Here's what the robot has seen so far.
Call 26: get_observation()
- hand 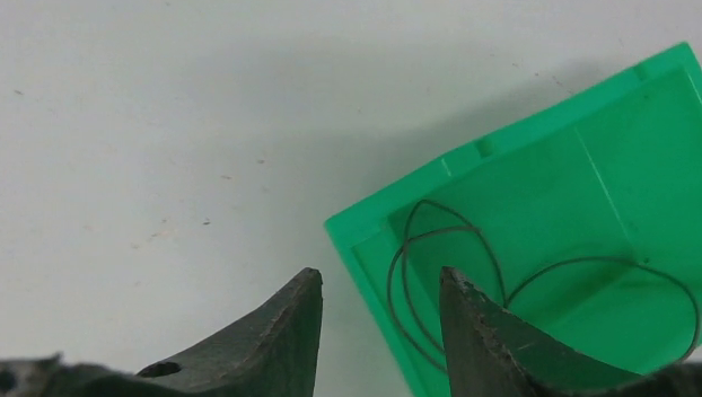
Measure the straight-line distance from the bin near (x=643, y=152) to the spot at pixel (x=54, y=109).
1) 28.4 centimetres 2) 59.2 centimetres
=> 1
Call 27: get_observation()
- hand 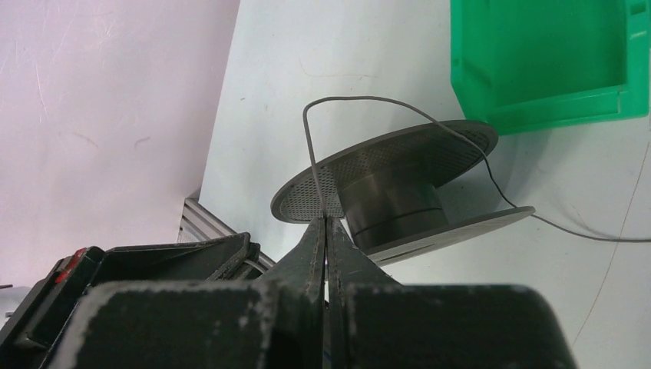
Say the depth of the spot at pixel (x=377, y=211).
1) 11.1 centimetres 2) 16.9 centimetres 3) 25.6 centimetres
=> 3
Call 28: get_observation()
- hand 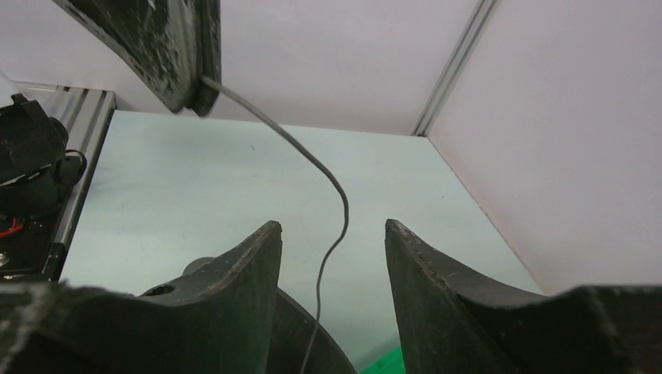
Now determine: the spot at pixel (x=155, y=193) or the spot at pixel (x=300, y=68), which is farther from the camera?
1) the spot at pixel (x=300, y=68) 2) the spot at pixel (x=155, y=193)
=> 1
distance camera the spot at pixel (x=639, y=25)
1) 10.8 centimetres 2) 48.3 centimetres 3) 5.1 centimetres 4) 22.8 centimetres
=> 2
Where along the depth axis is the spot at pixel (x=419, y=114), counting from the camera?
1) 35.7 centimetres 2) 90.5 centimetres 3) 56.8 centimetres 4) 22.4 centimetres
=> 2
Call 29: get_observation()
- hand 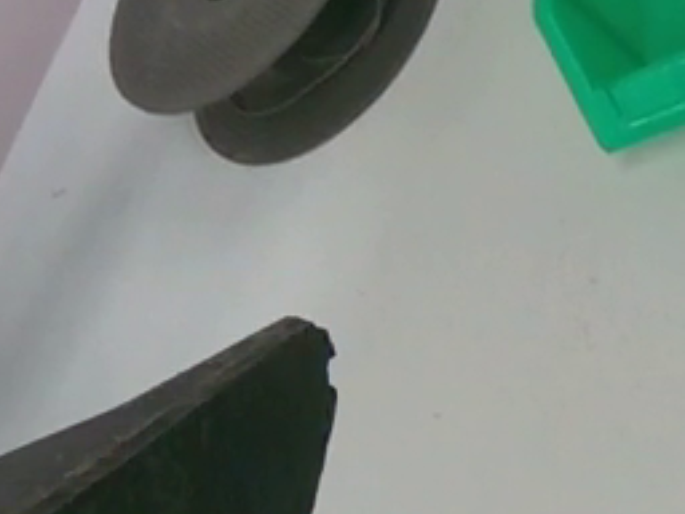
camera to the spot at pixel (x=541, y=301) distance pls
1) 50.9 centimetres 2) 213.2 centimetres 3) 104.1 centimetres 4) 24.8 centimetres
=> 1
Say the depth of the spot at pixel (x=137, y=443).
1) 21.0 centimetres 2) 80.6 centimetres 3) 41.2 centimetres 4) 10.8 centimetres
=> 4
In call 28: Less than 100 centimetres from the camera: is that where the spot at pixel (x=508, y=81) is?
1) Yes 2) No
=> 1
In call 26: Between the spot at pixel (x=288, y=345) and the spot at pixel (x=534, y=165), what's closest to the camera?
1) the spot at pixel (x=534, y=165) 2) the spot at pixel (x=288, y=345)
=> 2
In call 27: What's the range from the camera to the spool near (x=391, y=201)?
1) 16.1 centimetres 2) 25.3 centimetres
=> 2
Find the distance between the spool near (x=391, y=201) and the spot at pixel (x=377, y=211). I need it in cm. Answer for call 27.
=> 1.3 centimetres.
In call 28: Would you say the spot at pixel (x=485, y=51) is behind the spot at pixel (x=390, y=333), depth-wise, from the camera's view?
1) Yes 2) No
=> 1
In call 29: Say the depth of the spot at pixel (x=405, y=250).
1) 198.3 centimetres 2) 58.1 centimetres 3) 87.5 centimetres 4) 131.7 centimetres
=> 2
